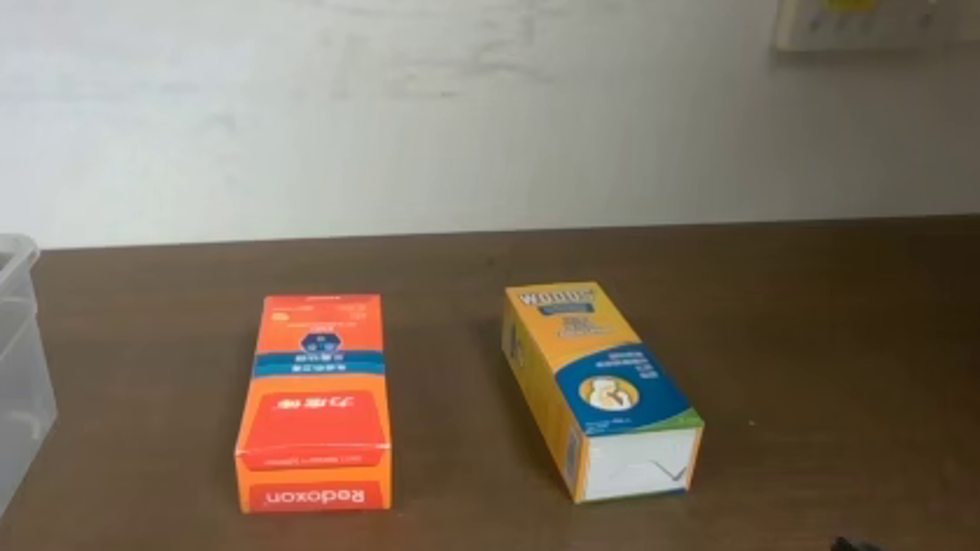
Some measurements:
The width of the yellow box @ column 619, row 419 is 67 mm.
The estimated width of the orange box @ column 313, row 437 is 66 mm.
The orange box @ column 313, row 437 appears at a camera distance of 335 mm.
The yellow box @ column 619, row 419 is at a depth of 339 mm.
